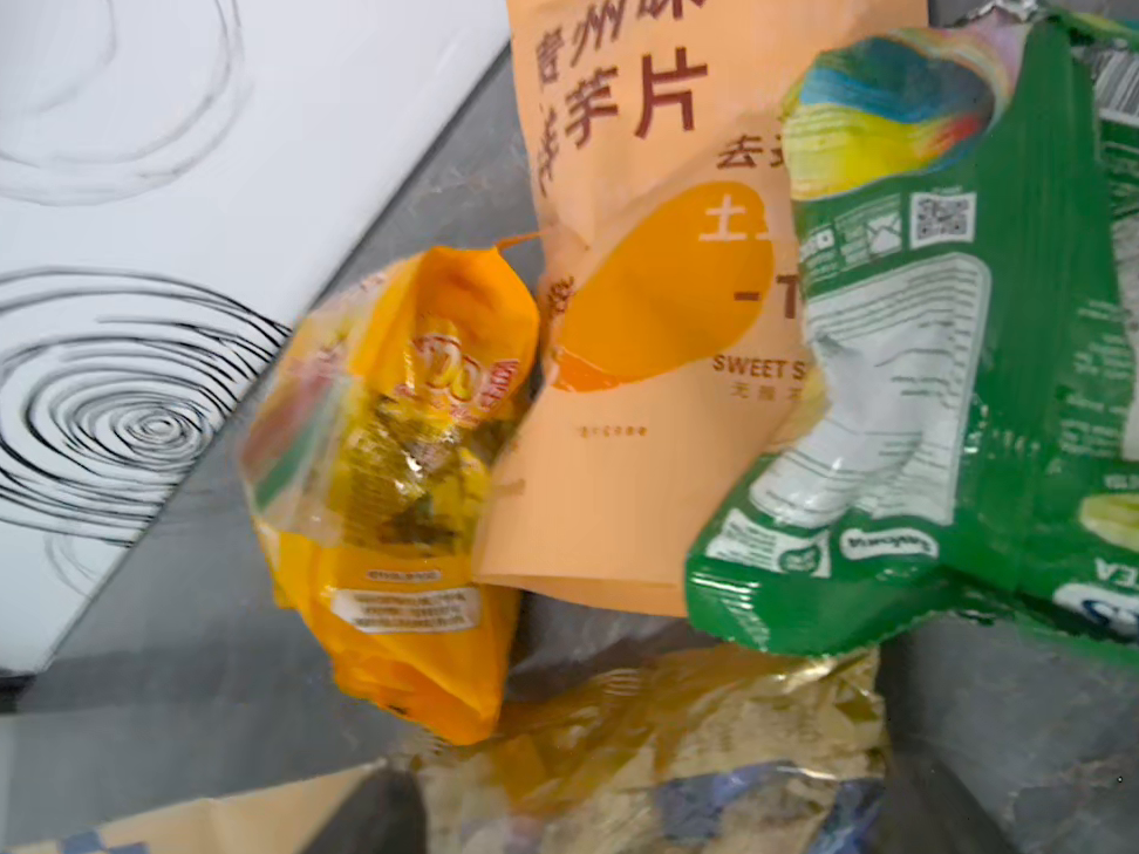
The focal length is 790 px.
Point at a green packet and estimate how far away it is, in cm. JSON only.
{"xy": [1056, 446], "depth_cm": 14.4}
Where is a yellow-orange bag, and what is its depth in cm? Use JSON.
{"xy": [673, 12], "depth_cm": 27.5}
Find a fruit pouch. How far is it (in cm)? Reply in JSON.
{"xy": [391, 407], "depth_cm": 26.5}
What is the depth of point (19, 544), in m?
0.67
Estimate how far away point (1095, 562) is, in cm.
14.8
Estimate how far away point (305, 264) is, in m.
0.53
